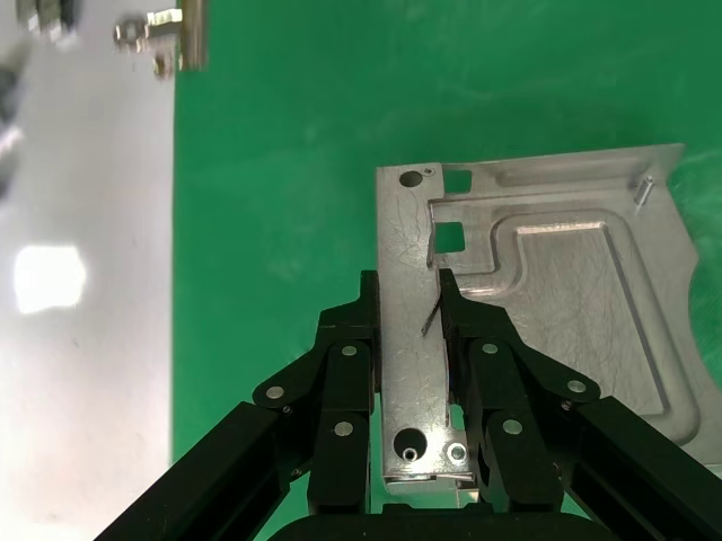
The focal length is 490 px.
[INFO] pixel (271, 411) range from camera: 0.102 m
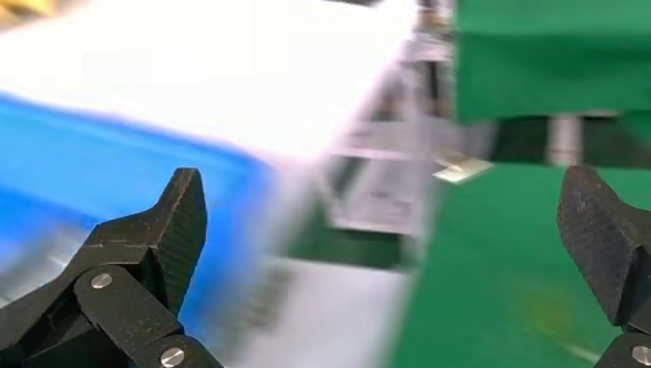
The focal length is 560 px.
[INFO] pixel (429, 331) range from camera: 0.610 m
